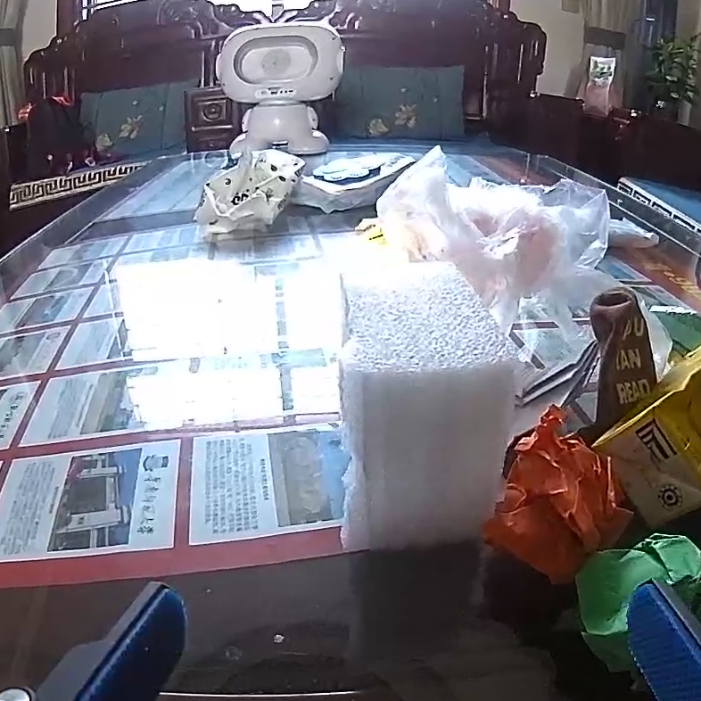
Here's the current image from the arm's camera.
Prompt: Is the list [the yellow packet at (669, 467), the white foam block at (426, 363)] already sorted by image x from smallest to largest, with x growing rightward?
Response: no

Prompt: If the arm must stay on the far side of the white foam block at (426, 363) from the yellow packet at (669, 467), which side of the white foam block at (426, 363) should it be on, left or right?
Response: left

